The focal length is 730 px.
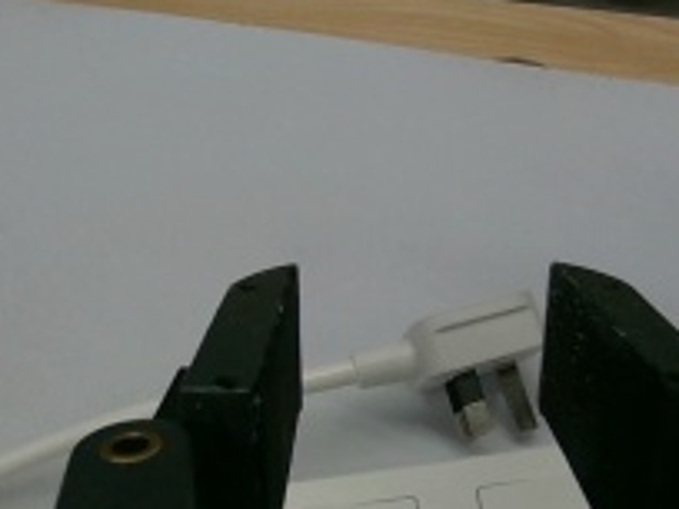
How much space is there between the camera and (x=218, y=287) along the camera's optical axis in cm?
26.6

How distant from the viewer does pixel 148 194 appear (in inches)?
12.26

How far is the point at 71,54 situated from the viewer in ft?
1.364

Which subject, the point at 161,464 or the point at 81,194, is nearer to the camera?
the point at 161,464

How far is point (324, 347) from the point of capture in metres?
0.238

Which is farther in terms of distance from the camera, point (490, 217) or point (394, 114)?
point (394, 114)

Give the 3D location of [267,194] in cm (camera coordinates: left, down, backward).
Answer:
(2.9, -2.4, -29.9)

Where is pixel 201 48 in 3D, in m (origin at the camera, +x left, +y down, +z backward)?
(0.074, -0.112, -0.397)

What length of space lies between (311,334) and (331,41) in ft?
0.643

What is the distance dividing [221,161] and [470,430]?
6.94 inches

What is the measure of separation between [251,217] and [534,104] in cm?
13.3

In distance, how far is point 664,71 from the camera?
35.4cm

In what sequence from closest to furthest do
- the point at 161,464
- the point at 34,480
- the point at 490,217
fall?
1. the point at 161,464
2. the point at 34,480
3. the point at 490,217

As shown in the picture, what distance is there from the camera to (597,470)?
8.5 cm

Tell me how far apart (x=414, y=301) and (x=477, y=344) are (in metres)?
0.058

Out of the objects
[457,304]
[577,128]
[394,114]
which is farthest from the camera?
[394,114]

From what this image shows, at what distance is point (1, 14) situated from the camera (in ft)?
1.544

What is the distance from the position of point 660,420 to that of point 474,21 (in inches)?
14.93

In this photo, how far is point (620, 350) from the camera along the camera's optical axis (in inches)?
3.15

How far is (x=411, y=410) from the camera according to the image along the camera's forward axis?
0.216m

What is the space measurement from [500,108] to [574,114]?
3.2cm

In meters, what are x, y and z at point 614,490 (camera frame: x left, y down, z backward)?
(-0.032, 0.027, -0.081)

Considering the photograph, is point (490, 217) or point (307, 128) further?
point (307, 128)
